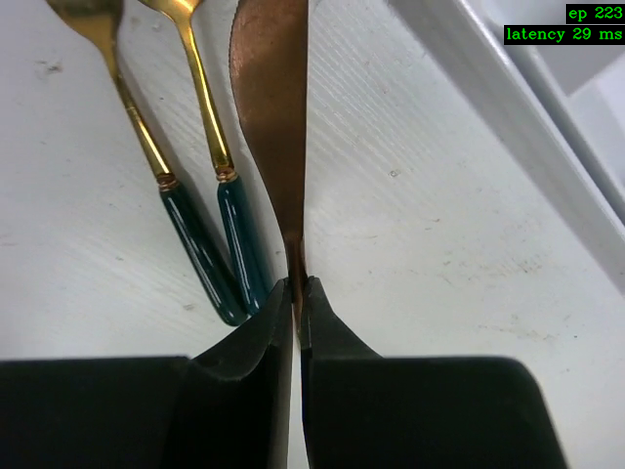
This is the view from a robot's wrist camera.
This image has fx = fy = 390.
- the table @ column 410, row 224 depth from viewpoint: 17.2 cm
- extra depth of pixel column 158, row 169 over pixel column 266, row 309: 3.8 cm
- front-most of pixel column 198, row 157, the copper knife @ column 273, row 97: The copper knife @ column 273, row 97
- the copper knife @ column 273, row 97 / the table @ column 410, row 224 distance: 8.3 cm
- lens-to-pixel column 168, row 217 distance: 16.6 cm
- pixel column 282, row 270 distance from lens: 18.6 cm
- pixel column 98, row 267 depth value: 18.2 cm
